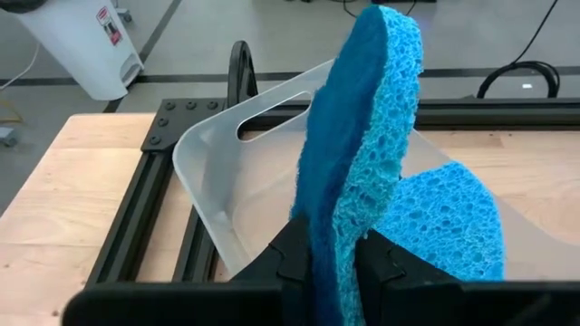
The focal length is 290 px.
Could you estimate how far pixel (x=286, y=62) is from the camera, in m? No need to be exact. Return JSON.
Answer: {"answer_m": 1.67}
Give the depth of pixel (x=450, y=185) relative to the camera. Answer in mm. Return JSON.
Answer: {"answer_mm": 158}
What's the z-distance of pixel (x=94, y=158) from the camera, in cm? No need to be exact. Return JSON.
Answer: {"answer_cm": 27}
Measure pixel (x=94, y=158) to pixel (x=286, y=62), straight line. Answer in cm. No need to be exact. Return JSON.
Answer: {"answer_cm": 152}
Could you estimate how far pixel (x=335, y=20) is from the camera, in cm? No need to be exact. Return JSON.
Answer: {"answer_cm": 187}
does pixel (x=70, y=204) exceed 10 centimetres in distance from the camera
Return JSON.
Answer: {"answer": true}
